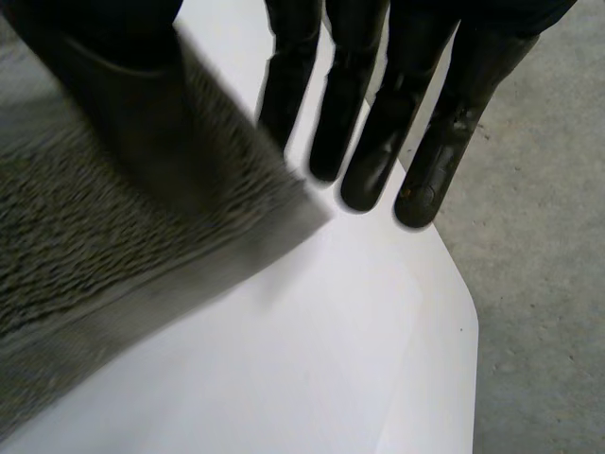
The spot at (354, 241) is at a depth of 29.5cm.
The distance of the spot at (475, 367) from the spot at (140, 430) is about 41.8cm.
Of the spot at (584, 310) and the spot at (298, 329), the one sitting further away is the spot at (584, 310).
